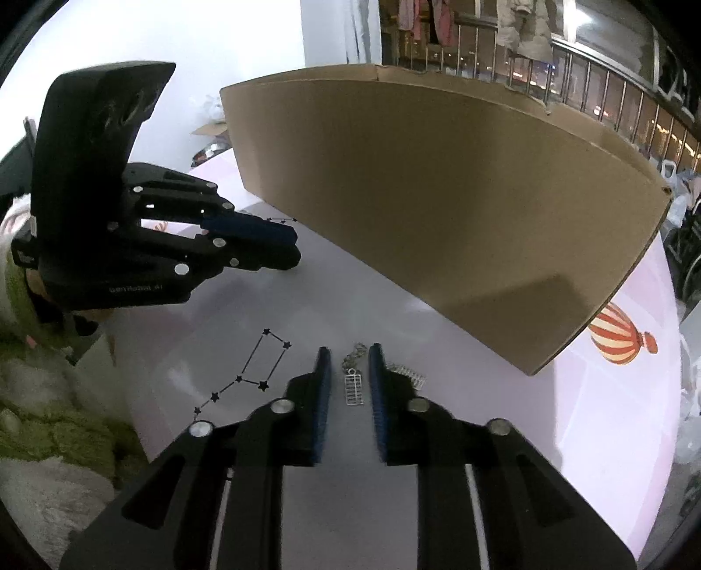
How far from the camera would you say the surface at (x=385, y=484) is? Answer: 9.2 centimeters
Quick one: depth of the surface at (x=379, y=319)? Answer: 14.7 centimeters
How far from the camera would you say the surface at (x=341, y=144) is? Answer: 11.8 centimeters
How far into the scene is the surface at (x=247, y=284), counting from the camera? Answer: 17.0 centimeters
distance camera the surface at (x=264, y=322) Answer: 15.0 centimeters
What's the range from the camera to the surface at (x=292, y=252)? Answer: 15.6 centimeters
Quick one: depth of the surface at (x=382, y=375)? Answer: 9.9 centimeters
